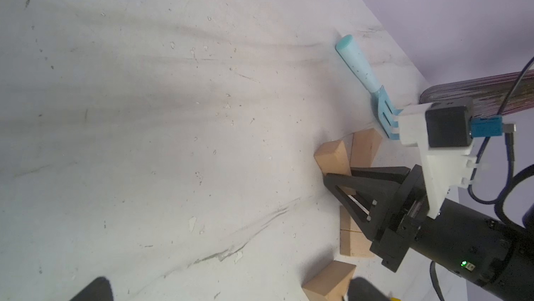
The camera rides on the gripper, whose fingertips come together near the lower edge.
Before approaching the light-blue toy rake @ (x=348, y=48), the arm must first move 17.0 centimetres right and 6.1 centimetres up.
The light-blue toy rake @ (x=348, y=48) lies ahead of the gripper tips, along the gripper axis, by 31.8 centimetres.
